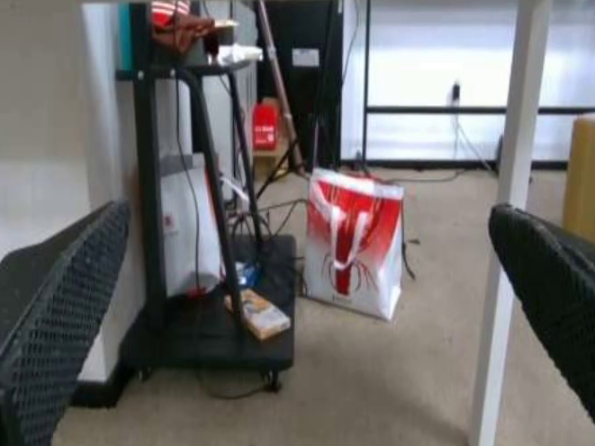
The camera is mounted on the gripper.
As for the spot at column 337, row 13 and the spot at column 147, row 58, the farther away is the spot at column 337, row 13.
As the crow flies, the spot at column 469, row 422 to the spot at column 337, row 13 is 2112 mm.
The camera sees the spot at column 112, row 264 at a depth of 105 mm.
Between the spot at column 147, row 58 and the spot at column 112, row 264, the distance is 935 mm.
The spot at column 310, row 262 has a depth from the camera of 1416 mm.
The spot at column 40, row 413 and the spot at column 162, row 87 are 1111 mm apart.
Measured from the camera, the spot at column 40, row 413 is 76 mm away.
